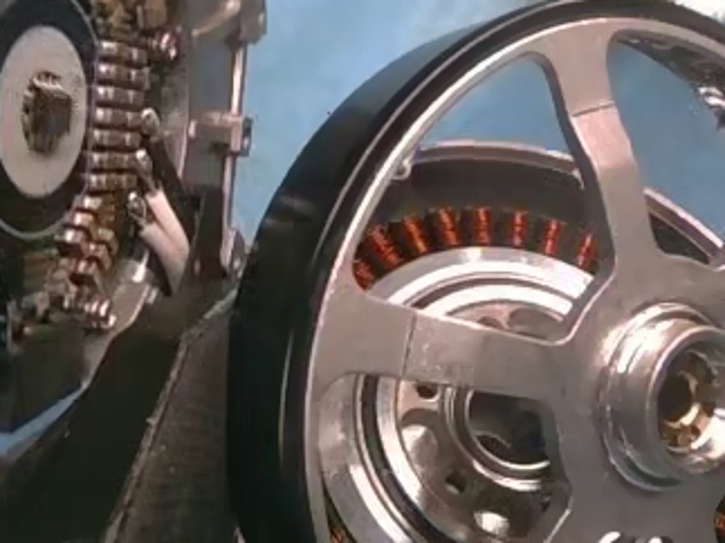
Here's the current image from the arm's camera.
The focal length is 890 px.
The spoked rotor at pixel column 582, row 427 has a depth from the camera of 90 millimeters.
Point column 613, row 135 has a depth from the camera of 92 millimeters.
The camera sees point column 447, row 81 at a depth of 85 millimeters.
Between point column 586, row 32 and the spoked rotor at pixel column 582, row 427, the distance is 40 millimeters.
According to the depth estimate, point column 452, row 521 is 107 millimeters from the camera.
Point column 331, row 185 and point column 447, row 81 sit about 16 millimeters from each other.
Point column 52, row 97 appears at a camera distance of 82 millimeters.
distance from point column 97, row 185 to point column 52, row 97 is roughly 12 millimeters
